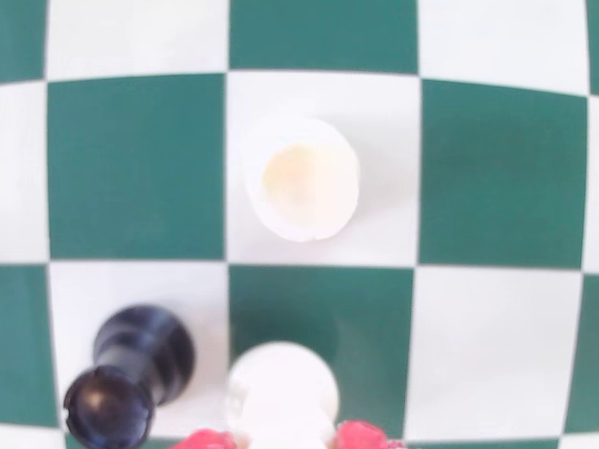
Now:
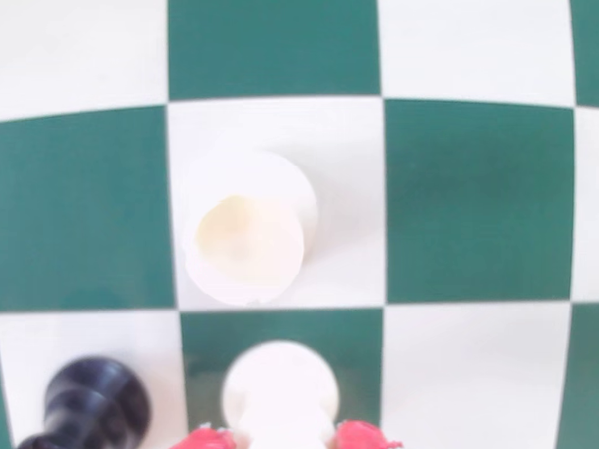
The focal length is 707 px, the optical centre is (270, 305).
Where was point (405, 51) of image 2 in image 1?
[441, 39]
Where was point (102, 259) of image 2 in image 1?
[158, 212]
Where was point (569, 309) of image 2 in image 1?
[581, 279]
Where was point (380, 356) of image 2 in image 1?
[410, 313]
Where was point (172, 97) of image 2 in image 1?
[232, 66]
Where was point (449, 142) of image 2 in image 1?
[478, 122]
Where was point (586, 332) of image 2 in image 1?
[596, 302]
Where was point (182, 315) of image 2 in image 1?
[230, 267]
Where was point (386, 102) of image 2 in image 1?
[423, 81]
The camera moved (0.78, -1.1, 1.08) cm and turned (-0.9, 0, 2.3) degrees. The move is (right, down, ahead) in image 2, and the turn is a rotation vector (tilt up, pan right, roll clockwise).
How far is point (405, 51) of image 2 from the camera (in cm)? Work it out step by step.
In image 1: (441, 39)
Lens distortion: too large to triangulate
Estimated depth ~ 11.4 cm
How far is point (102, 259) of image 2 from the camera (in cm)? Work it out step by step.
In image 1: (158, 212)
Lens distortion: small
Corrected for the turn = (158, 212) rotated by (0.9, 0, -2.3) degrees = (154, 205)
Parallax in y = 205 - 259 = -54 px
Pixels from centre = 205 - 305 = -100 px
Depth = (focal length * move down - pixels from centre * move ahead) / parallax = (707 * (-1.1) - (-100) * 1.08) / (-54) = (-777.7 - (-108)) / (-54) = -669.7 / (-54) = 12.4 cm
